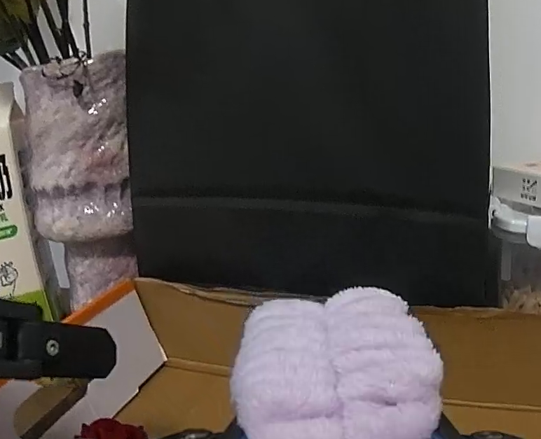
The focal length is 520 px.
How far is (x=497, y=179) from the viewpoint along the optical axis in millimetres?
307

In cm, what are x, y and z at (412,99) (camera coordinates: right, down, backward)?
(7.7, -6.8, -27.7)

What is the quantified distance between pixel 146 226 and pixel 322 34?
0.188m

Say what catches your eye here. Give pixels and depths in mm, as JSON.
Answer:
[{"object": "fluffy lilac cloth roll", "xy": [338, 414], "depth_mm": 104}]

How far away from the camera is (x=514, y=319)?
27.4 centimetres

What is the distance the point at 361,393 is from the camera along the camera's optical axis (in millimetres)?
108

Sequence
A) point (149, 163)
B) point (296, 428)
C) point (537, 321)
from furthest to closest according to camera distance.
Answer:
point (149, 163), point (537, 321), point (296, 428)

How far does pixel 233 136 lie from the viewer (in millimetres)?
338

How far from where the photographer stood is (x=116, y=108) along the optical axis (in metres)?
0.388

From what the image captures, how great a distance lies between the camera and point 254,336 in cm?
13.0

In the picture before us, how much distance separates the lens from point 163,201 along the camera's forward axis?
0.372 m

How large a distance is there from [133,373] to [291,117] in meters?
0.204

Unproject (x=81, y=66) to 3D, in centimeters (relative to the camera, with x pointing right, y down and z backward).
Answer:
(-14.5, -11.8, -36.7)

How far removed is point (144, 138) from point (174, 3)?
9.9 cm

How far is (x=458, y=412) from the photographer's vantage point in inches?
11.53

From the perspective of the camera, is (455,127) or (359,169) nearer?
(455,127)

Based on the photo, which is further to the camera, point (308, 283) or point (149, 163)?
point (149, 163)

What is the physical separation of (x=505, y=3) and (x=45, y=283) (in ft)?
1.468
